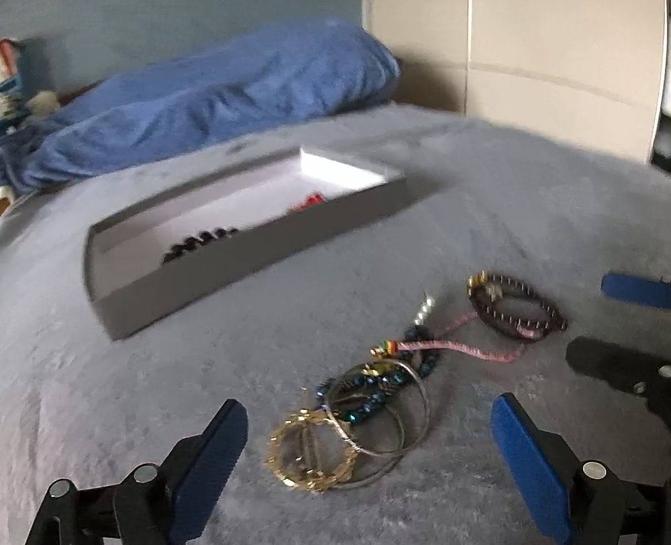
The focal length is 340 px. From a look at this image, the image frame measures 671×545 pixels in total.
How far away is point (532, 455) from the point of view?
6.8 centimetres

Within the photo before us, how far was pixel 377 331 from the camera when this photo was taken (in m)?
0.196

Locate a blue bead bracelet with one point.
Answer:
(375, 381)

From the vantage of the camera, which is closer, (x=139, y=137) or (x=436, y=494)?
(x=436, y=494)

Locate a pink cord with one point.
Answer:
(454,345)

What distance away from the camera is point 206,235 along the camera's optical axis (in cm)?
30.0

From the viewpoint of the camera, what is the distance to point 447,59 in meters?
1.422

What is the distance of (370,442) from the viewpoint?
13.7cm

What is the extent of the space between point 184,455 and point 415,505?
0.089 m

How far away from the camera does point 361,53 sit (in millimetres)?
968

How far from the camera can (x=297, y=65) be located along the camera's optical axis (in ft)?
3.176

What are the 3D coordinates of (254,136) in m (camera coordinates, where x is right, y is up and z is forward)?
(-0.214, 0.354, 0.827)

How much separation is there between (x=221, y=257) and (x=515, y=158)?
506mm

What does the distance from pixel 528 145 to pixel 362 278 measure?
0.570m

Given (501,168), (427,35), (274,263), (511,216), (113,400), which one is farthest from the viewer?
(427,35)

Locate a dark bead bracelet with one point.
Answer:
[514,309]

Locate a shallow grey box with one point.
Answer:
(236, 271)

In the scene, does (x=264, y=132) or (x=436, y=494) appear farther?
(x=264, y=132)

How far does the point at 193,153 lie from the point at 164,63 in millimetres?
567

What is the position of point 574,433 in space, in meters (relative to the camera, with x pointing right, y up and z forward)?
(0.109, -0.072, 0.117)

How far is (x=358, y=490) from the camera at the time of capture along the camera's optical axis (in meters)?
0.117
